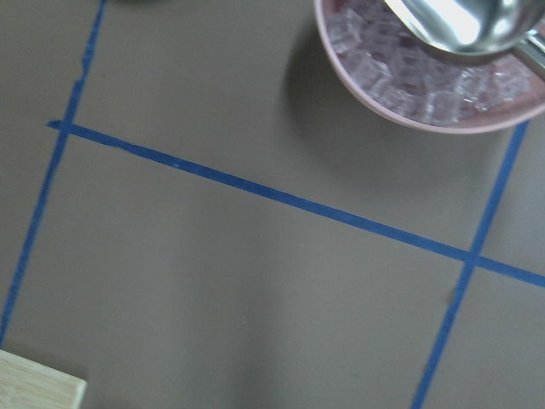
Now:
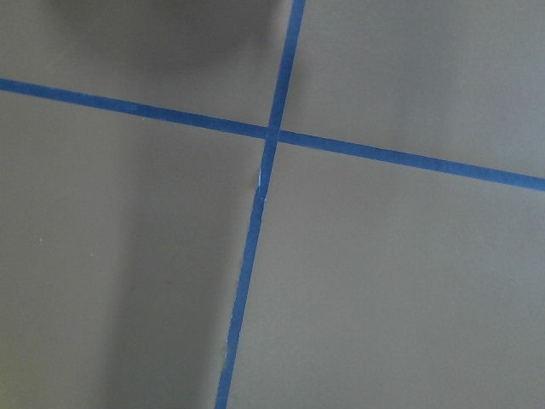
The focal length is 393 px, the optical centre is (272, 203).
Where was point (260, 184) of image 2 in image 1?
[453, 301]
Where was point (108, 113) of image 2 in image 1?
[326, 219]
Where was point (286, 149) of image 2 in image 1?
[482, 273]
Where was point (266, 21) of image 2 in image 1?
[482, 159]
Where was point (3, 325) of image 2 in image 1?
[197, 392]
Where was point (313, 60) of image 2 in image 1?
[519, 200]
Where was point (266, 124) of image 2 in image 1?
[468, 249]
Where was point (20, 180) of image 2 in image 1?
[235, 265]
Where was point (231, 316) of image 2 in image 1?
out of view
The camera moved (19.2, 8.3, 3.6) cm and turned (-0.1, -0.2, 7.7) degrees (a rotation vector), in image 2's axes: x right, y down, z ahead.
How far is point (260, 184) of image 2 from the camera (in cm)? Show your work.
In image 1: (453, 301)
Lens distortion: small
Without the rotation = (453, 301) rotated by (0.1, 0.2, -7.7) degrees = (466, 275)
Parallax in x = 466 − 260 = 206 px
Pixels from centre = 466 − 272 = 194 px
Depth = (focal length × move right − pixels from centre × move ahead) ÷ parallax = (393 × 19.2 − 194 × 3.6) ÷ 206 = (7545.6 − 698.4) ÷ 206 = 6847.2 ÷ 206 = 33.2 cm
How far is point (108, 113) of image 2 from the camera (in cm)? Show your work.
In image 1: (326, 219)
Lens distortion: small
Without the rotation = (326, 219) rotated by (0.1, 0.2, -7.7) degrees = (329, 211)
Parallax in x = 329 − 108 = 221 px
Pixels from centre = 329 − 272 = 57 px
Depth = (focal length × move right − pixels from centre × move ahead) ÷ parallax = (393 × 19.2 − 57 × 3.6) ÷ 221 = (7545.6 − 205.2) ÷ 221 = 7340.4 ÷ 221 = 33.2 cm
